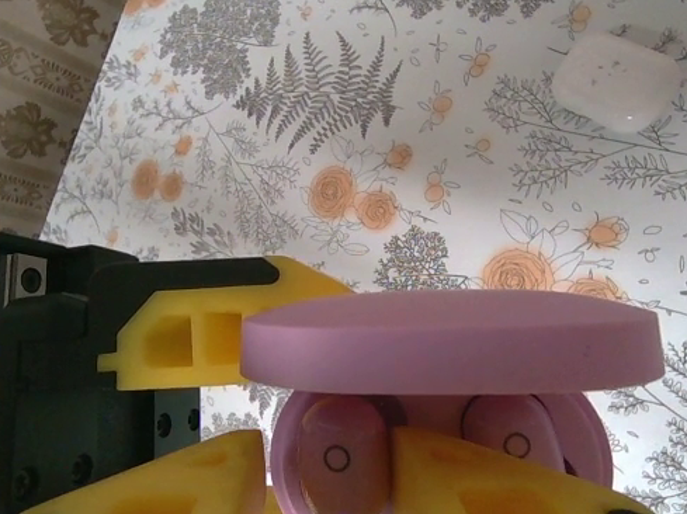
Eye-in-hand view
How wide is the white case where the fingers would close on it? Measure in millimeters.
59
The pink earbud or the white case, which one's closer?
pink earbud
